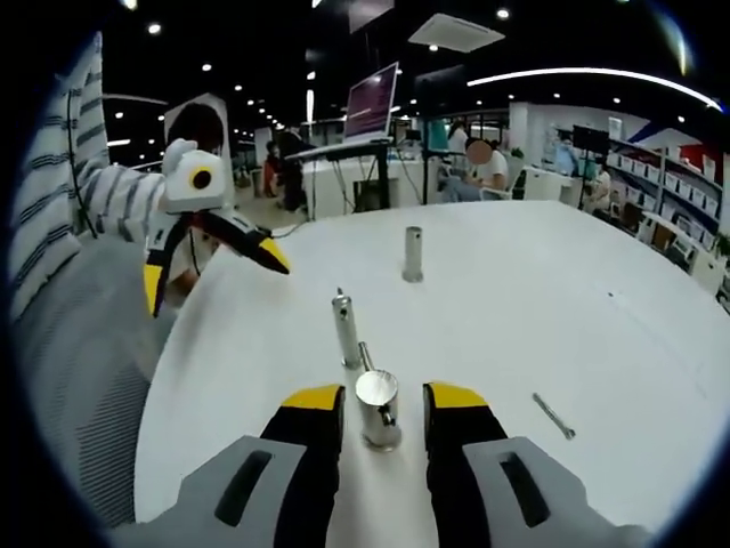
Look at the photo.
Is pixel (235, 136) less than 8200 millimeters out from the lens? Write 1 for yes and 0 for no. 1
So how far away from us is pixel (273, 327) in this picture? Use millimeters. 232 millimeters
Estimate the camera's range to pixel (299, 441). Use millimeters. 65 millimeters
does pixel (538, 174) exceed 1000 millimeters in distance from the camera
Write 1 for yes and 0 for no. 1
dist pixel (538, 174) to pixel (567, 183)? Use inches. 23.5 inches
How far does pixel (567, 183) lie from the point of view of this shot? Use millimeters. 2460 millimeters
